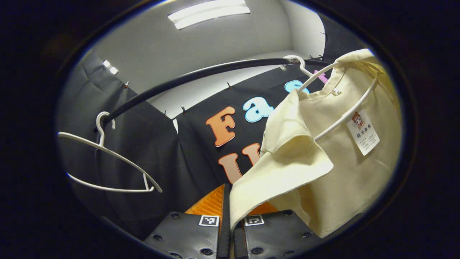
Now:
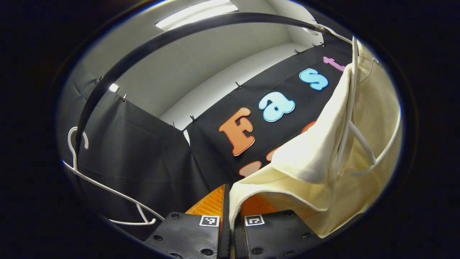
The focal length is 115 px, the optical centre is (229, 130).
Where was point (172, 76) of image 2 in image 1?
[170, 67]
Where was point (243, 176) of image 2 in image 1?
[221, 165]
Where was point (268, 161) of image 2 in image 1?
[244, 154]
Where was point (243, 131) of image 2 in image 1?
[226, 127]
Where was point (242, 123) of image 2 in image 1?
[226, 119]
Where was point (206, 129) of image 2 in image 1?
[194, 121]
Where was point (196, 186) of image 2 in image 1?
[180, 171]
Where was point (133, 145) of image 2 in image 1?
[131, 128]
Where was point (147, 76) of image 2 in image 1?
[147, 64]
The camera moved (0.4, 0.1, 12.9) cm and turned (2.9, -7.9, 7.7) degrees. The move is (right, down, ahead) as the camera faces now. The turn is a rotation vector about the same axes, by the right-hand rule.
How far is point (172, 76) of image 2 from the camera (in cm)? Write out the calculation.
Same point in image 1: (170, 67)
Lens distortion: too large to triangulate
Depth by eye ≈ 134.7 cm
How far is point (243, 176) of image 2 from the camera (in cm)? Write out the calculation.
Same point in image 1: (221, 165)
Lens distortion: too large to triangulate
Depth by eye ≈ 63.5 cm
